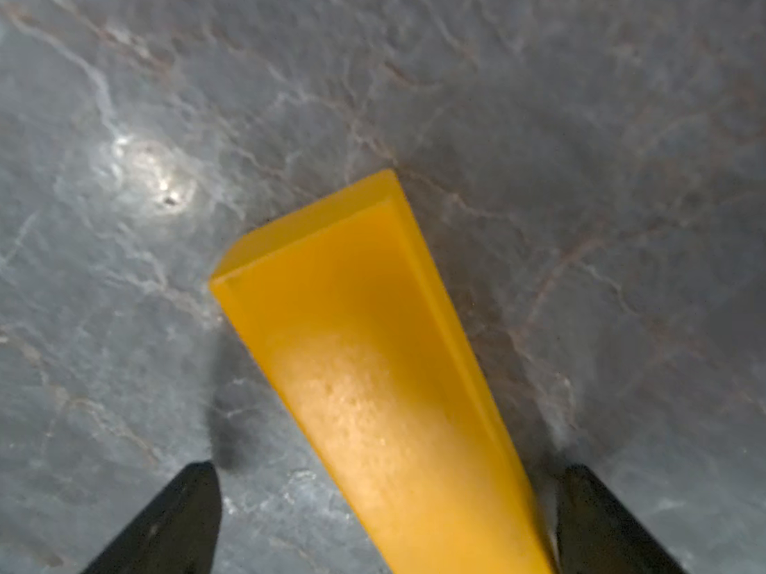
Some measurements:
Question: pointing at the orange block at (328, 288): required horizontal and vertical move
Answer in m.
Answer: 0.008 left and 0.051 up

